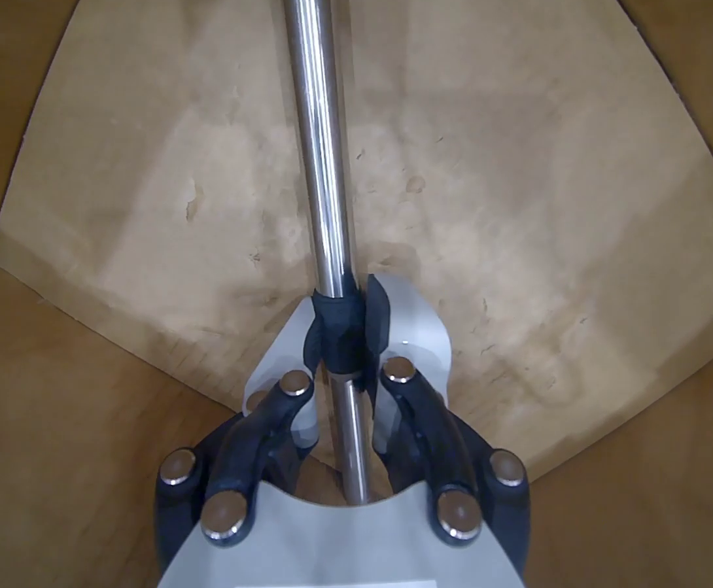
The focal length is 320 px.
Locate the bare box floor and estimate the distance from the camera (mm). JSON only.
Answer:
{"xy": [523, 201], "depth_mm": 121}

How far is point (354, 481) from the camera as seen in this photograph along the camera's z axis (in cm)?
15.9

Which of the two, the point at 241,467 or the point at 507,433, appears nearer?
the point at 241,467

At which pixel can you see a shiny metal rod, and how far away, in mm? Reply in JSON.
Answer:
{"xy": [314, 102], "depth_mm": 94}

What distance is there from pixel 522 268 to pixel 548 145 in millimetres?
49

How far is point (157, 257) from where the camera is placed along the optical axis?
0.416ft

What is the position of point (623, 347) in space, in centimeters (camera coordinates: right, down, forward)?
(13.0, 2.7, 15.1)

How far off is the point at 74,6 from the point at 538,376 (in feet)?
0.775

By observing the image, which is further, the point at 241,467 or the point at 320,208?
the point at 320,208

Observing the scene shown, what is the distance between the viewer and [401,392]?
8.2cm

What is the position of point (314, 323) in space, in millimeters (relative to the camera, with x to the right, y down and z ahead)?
(-15, 12, 111)

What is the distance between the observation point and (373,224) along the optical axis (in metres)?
0.124

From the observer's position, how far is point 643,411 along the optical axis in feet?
0.566

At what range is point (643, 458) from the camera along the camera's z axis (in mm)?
161

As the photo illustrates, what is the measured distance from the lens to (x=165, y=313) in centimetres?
13.9

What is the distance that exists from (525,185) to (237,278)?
0.394 feet

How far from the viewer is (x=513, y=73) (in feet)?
0.336

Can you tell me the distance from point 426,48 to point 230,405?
17.6 cm
